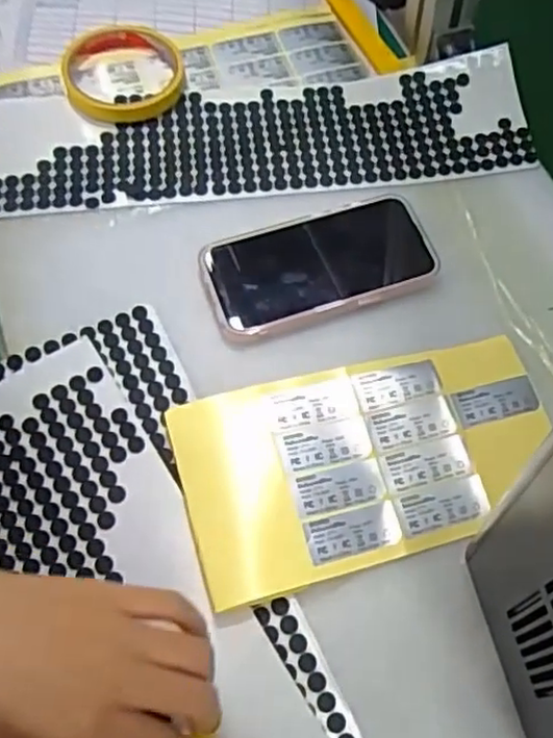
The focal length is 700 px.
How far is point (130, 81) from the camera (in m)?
0.514
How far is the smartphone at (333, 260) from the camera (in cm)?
46.3
